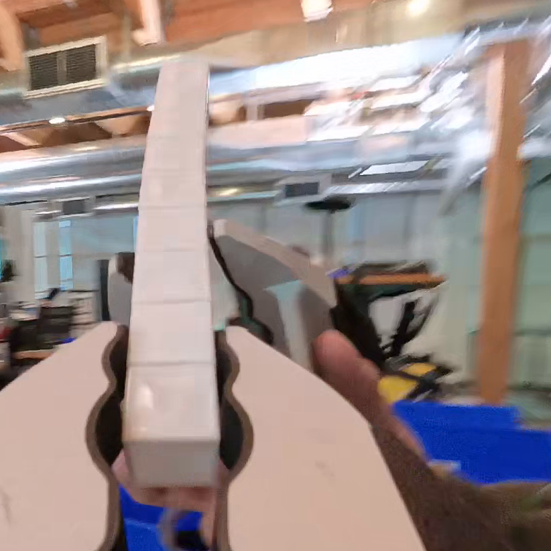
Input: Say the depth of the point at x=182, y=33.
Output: That's 461 cm.
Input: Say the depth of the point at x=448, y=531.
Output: That's 8 cm.
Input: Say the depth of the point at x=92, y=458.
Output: That's 8 cm.
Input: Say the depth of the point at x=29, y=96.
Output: That's 397 cm.
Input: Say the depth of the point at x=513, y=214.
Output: That's 407 cm.
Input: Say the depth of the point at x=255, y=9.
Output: That's 450 cm.
